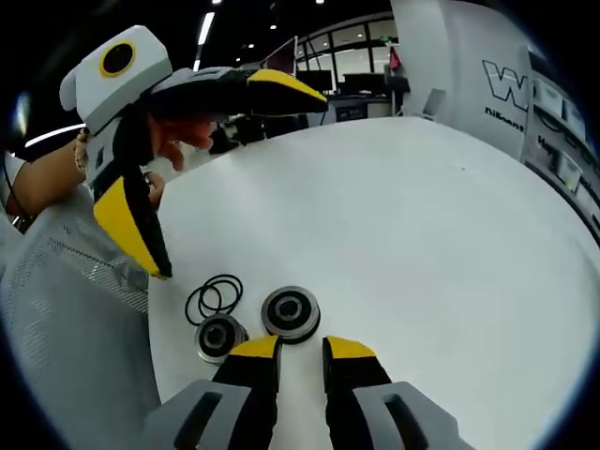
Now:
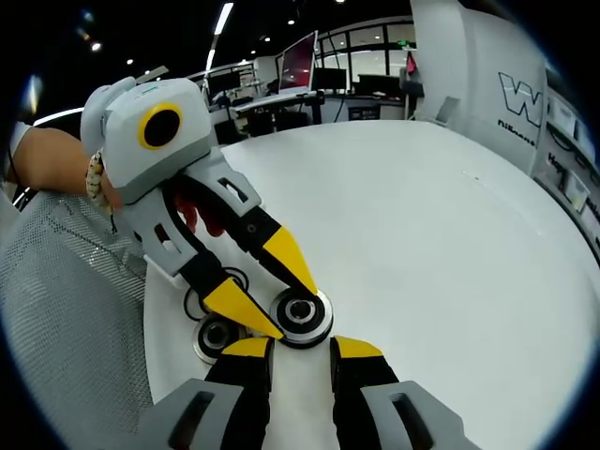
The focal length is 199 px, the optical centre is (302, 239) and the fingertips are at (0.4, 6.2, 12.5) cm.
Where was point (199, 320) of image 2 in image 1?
[199, 324]
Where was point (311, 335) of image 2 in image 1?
[299, 330]
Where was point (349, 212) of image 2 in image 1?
[335, 212]
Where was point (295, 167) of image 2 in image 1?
[283, 173]
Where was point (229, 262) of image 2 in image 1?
[223, 270]
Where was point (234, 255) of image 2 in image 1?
[228, 262]
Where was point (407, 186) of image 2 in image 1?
[392, 183]
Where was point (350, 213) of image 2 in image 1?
[336, 213]
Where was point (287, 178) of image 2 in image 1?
[276, 184]
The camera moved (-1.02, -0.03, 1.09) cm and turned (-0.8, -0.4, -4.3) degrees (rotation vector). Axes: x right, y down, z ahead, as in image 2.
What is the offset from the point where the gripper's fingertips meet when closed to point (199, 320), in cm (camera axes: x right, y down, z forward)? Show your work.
Same point in image 1: (199, 324)
Lens distortion: too large to triangulate
Estimated depth ≈ 13.8 cm
Right of the camera ≈ -8.5 cm
Down from the camera ≈ 6.7 cm
Offset = (right, down, depth) − fingertips = (-8.5, 6.7, 13.8) − (0.4, 6.2, 12.5) = (-8.9, 0.5, 1.3) cm
Between the fingers? no
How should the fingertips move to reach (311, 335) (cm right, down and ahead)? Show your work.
Same point in image 1: (299, 330)
Lens distortion: too large to triangulate
Estimated depth ≈ 11.1 cm
Right of the camera ≈ 0.6 cm
Down from the camera ≈ 5.9 cm
Offset = (right, down, depth) − fingertips = (0.6, 5.9, 11.1) − (0.4, 6.2, 12.5) = (0.2, -0.3, -1.4) cm
Between the fingers? yes
